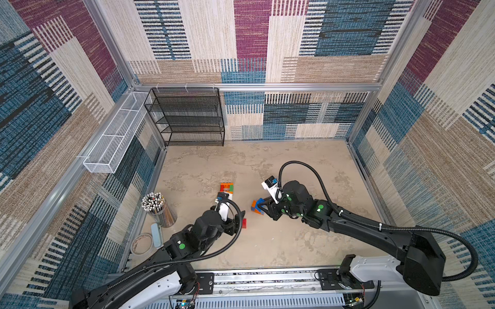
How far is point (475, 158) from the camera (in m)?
0.57
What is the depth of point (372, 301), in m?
0.71
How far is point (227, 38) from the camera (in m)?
0.81
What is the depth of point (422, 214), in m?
0.76
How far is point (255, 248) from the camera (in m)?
0.84
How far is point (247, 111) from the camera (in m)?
1.12
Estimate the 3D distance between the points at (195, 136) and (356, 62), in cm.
94.4
